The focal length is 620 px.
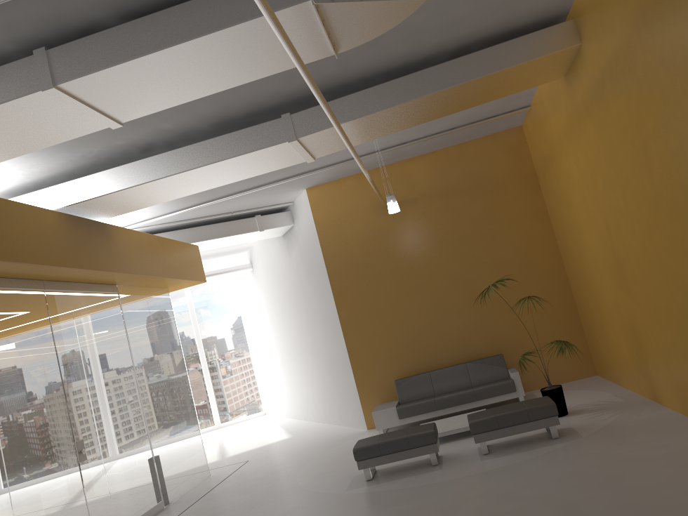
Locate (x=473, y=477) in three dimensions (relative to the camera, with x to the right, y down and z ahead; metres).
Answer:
(1.33, 2.26, 6.41)

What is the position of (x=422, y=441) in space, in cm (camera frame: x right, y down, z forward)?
(91, 215, 727)

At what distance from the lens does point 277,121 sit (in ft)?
23.3

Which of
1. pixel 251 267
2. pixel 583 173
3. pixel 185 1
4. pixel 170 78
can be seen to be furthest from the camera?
pixel 251 267

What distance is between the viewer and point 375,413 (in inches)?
393

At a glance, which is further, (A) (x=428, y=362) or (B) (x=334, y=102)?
(A) (x=428, y=362)

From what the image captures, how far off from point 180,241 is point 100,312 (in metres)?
3.29

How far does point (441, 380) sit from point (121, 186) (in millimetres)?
6014

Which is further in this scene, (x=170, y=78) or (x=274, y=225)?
(x=274, y=225)

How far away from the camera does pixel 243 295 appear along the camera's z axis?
59.3 feet

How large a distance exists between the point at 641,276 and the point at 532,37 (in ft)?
9.37

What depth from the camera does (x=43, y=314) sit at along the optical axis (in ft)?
24.3

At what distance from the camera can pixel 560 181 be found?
366 inches

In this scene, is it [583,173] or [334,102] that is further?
[583,173]

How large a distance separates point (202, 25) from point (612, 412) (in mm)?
6393

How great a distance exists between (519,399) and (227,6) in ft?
24.4

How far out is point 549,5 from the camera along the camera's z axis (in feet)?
21.2

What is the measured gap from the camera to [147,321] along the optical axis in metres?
9.85

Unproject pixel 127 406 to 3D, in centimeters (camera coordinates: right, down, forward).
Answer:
(-300, 205, 864)

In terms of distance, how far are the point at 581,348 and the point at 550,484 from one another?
17.9 feet

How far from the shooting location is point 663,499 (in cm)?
455

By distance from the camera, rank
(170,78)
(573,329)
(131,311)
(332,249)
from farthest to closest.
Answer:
(332,249) > (573,329) > (131,311) > (170,78)

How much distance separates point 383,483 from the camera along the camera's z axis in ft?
23.3
